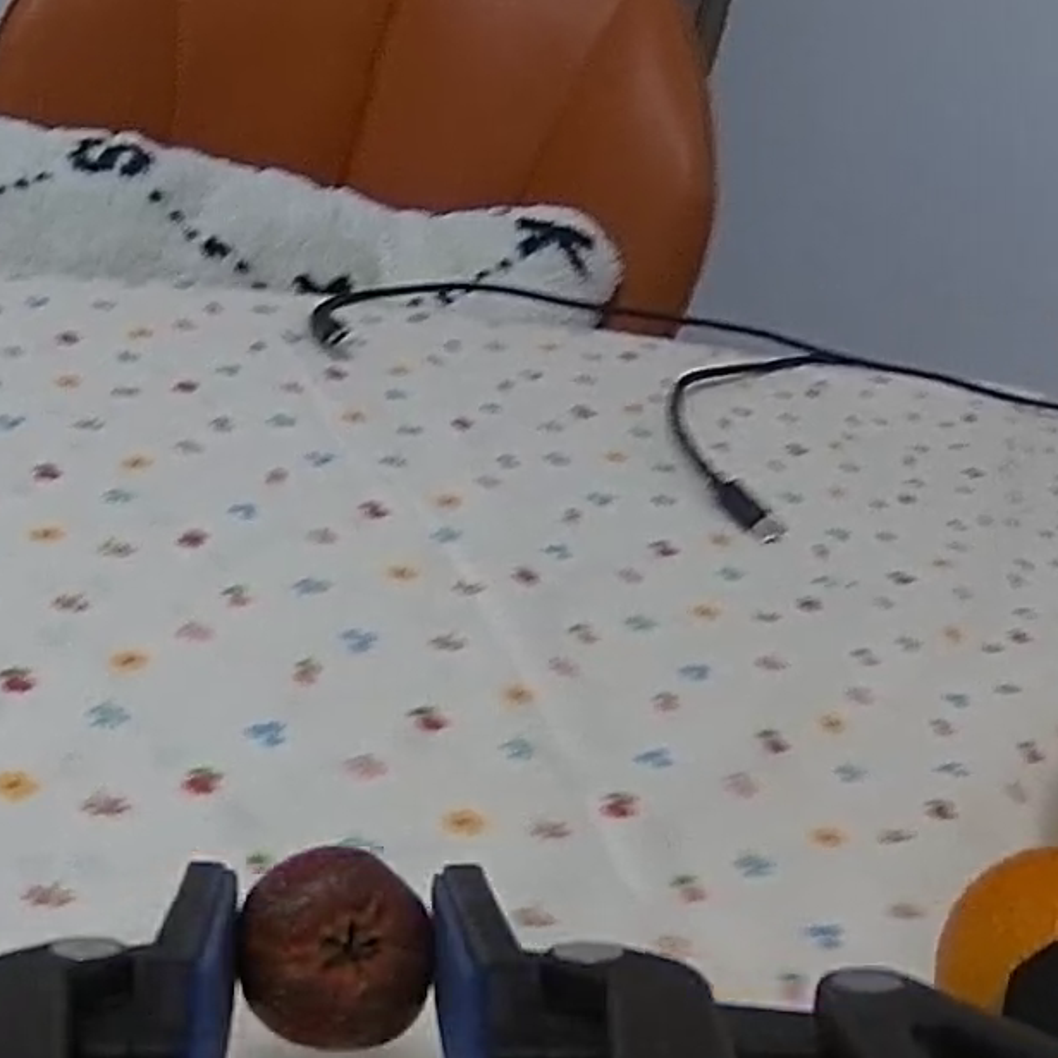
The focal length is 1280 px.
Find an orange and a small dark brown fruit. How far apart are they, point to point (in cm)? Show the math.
Orange: at (1039, 898), depth ≈ 15.9 cm
Small dark brown fruit: at (332, 929), depth ≈ 13.4 cm
Offset in the image plane ≈ 10.1 cm
Depth offset = 15.9 - 13.4 = 2.5 cm
Distance = √(offset in the image plane² + depth offset²) = √(10.1² + 2.5²) = 10.4 cm
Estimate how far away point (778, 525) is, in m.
0.399
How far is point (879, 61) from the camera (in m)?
1.358
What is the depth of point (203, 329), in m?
0.429
